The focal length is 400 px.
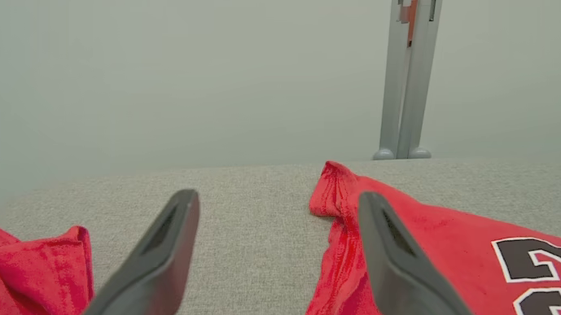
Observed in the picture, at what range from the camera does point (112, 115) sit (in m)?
0.713

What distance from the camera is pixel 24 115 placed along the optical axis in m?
0.708

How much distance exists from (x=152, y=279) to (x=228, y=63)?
2.077 feet

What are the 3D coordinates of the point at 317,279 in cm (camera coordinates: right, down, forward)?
(2.6, 8.4, 26.9)

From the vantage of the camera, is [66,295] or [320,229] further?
[320,229]

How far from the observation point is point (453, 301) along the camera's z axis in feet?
0.243

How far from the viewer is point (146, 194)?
1.287 feet

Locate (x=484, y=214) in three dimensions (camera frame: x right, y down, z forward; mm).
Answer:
(169, 47, 329)

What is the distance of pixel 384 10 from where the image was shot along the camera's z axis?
64.7 centimetres

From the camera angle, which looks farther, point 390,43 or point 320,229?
point 390,43

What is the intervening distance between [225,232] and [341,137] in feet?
1.500

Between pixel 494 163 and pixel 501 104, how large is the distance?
35.2 cm

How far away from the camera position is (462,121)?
0.732 metres

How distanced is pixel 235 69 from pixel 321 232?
0.436 metres

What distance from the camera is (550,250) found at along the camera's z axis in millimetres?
252

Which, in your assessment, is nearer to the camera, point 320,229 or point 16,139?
point 320,229

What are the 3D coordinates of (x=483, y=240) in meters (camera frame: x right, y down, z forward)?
(0.138, 0.057, 0.271)

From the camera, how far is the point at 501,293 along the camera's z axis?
0.230 m

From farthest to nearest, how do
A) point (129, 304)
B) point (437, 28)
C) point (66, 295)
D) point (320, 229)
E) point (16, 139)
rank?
point (16, 139), point (437, 28), point (320, 229), point (66, 295), point (129, 304)

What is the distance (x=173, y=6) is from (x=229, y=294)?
518 millimetres

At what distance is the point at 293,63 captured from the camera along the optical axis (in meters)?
0.680

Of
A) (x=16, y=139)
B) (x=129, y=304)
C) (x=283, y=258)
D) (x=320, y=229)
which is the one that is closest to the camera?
(x=129, y=304)

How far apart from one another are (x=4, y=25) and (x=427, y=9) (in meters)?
0.685
